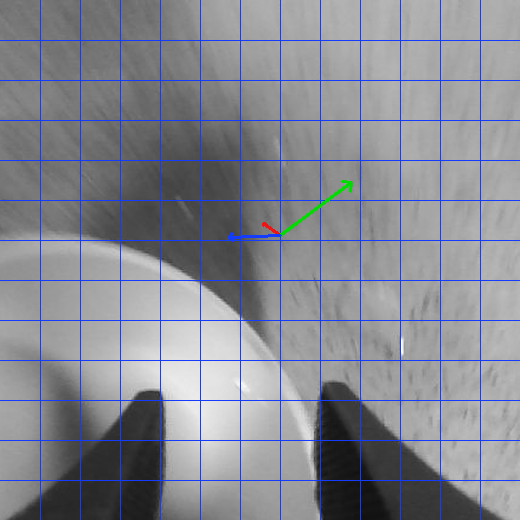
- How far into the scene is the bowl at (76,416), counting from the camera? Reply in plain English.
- Somewhere near 233 mm.
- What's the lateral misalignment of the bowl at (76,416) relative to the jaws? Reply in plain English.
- Looks like 67 mm to the left.
